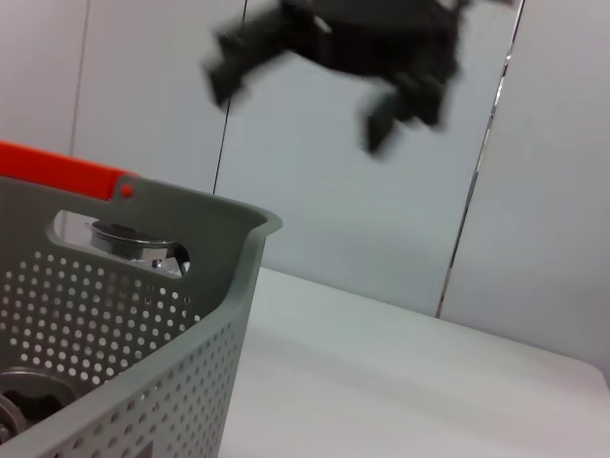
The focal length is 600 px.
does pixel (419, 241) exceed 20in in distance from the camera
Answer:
yes
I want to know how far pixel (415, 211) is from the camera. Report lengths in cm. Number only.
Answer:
86.3
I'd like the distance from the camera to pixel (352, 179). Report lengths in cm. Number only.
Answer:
88.7
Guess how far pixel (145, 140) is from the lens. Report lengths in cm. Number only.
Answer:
97.0
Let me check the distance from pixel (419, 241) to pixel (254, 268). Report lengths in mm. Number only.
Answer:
574
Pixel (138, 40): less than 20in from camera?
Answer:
no
